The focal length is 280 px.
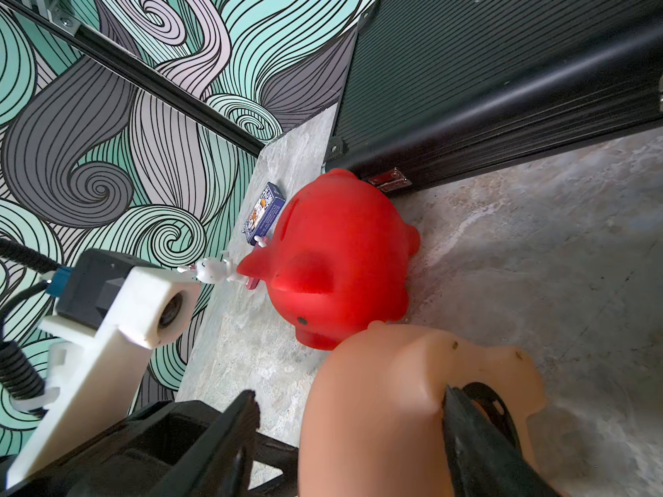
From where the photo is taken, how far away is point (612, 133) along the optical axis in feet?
0.467

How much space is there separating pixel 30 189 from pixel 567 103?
70.2cm

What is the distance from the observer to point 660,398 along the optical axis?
0.111 metres

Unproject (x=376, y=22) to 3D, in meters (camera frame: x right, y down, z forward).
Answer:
(0.047, -0.216, 0.282)

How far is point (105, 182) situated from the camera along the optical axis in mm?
540

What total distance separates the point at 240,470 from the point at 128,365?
0.085m

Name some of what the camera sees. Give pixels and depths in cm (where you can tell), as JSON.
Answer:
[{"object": "black plug", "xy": [492, 402], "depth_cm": 9.6}, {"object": "white figurine", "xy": [213, 269]}]

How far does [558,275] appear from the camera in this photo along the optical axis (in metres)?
0.150

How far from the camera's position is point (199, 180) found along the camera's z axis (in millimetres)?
643

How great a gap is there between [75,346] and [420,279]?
204 millimetres

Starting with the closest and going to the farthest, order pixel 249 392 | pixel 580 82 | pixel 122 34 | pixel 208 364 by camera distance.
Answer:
pixel 249 392 → pixel 580 82 → pixel 208 364 → pixel 122 34

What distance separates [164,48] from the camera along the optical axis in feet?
1.676

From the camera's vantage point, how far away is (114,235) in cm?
54.9

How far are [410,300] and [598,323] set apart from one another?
0.109 meters

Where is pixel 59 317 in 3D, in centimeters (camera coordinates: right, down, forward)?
(-12.0, 2.9, 12.8)

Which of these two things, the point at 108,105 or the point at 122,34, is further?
the point at 108,105

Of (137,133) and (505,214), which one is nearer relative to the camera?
(505,214)

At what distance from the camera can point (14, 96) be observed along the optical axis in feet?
1.535
